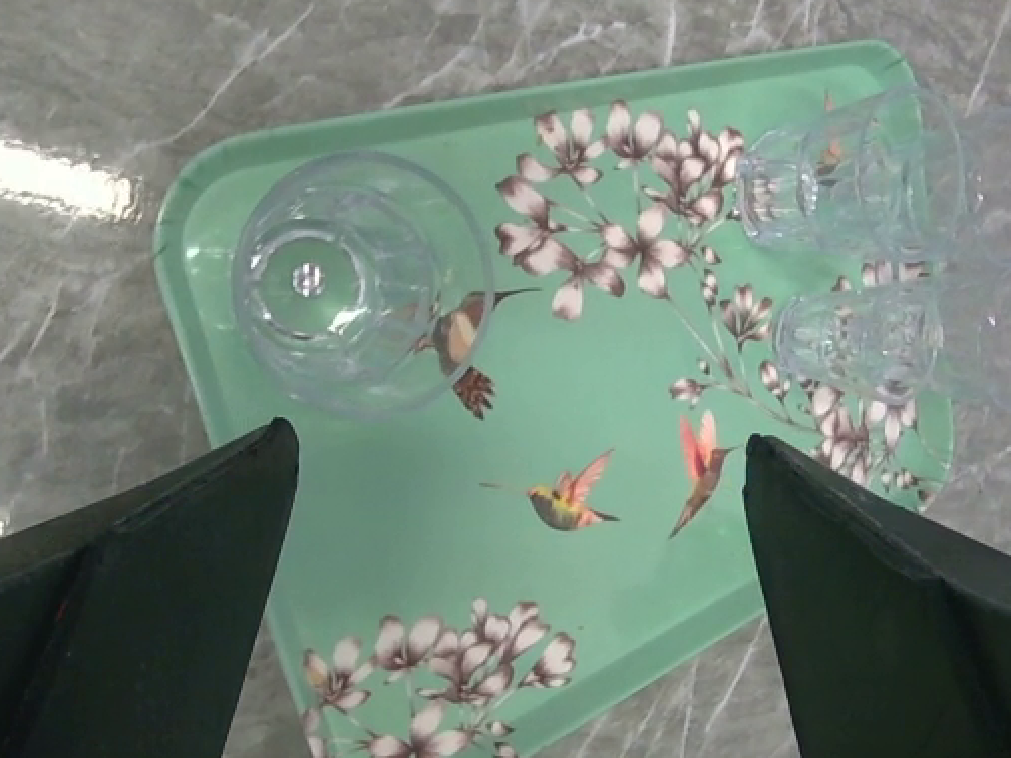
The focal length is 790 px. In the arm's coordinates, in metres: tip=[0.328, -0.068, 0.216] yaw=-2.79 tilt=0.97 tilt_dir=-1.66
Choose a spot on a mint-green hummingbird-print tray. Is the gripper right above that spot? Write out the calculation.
Mint-green hummingbird-print tray: at (452, 630)
Spot straight below the gripper: (278, 377)
Error right in the image ≈ 0.081 m
Error up in the image ≈ -0.122 m
Image right, in the arm's axes = (cos(yaw), sin(yaw)) = (cos(-2.79), sin(-2.79)) = (-0.939, -0.344)
Image up, in the arm's axes = (-sin(yaw), cos(yaw)) = (0.344, -0.939)
Move = error right × image right + error up × image up = 0.081 × (-0.939, -0.344) + (-0.122) × (0.344, -0.939) = (-0.118, 0.087) m
Target = tip + move = (0.328, -0.068) + (-0.118, 0.087) = (0.210, 0.019) m
Distance to move = √((-0.118)² + 0.087²) = 0.147 m
Lined up (within 0.02 m)? 0.147 ≥ 0.02, so no
